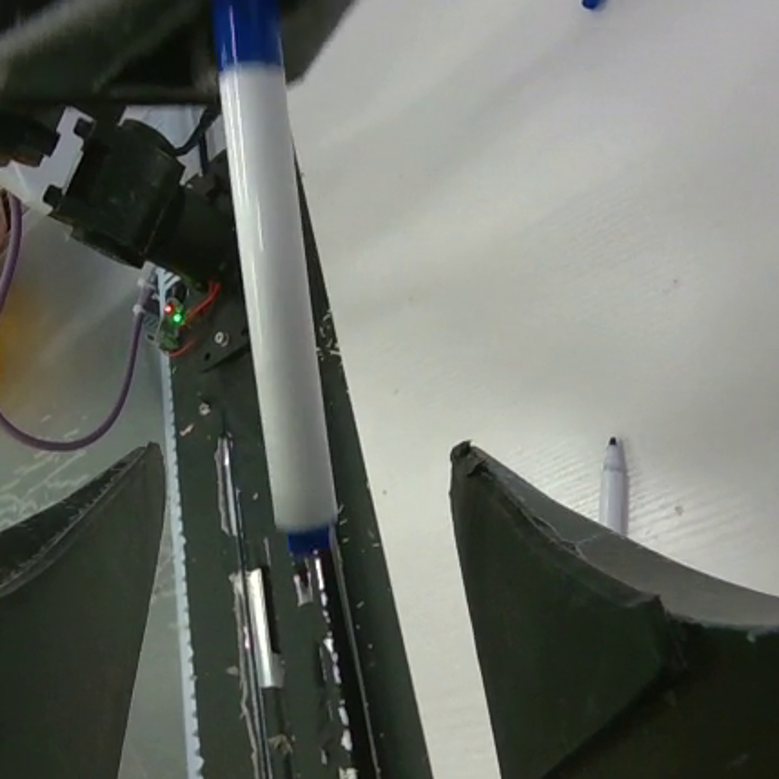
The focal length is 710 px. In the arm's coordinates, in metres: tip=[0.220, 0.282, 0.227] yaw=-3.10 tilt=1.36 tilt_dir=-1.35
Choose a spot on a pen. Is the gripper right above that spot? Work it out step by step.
Pen: pixel (612, 494)
Going straight down, the gripper lands at: (629, 573)
Offset right in the picture ≈ -0.001 m
Offset up in the picture ≈ 0.034 m
Picture right, in the arm's axes = (cos(yaw), sin(yaw)) = (cos(-3.10), sin(-3.10)) = (-0.999, -0.042)
Picture up, in the arm's axes = (-sin(yaw), cos(yaw)) = (0.042, -0.999)
Move = offset right · picture right + offset up · picture up = -0.001 · (-0.999, -0.042) + 0.034 · (0.042, -0.999) = (0.002, -0.034) m
Target = tip + move = (0.220, 0.282) + (0.002, -0.034) = (0.222, 0.248) m
Length of the move = √(0.002² + (-0.034)²) = 0.034 m
Lined up (within 0.02 m)? 0.034 ≥ 0.02, so no
